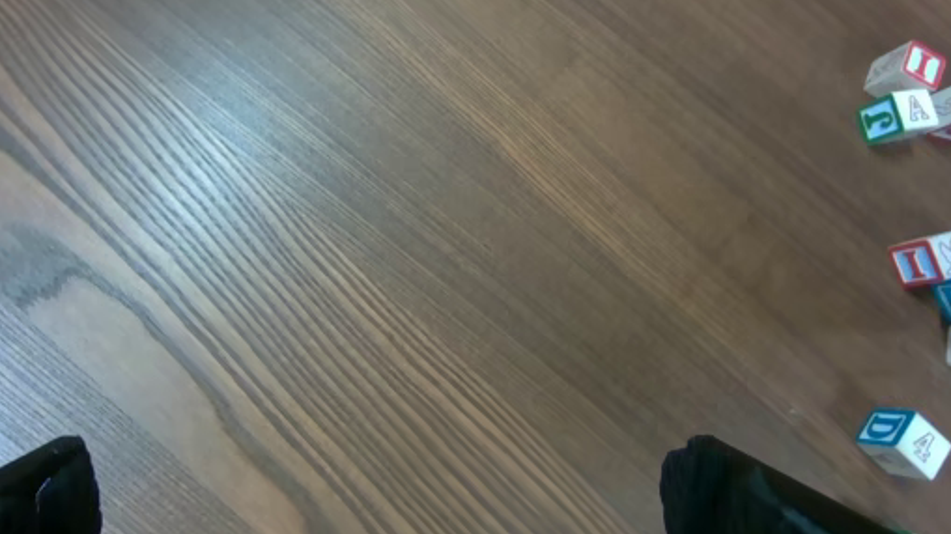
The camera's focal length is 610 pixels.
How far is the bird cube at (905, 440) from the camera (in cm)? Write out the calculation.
Actual span ≈ 3.9 cm
Opposite edges: (887, 469), (921, 417)
Span in the image = sqrt((921 - 887)^2 + (469 - 417)^2) = 62 px
Depth = focal length * actual span / span in the image = 610 * 3.9 / 62 = 38.4 cm
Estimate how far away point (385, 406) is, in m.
0.358
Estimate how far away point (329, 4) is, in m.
0.405
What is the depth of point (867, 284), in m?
0.421
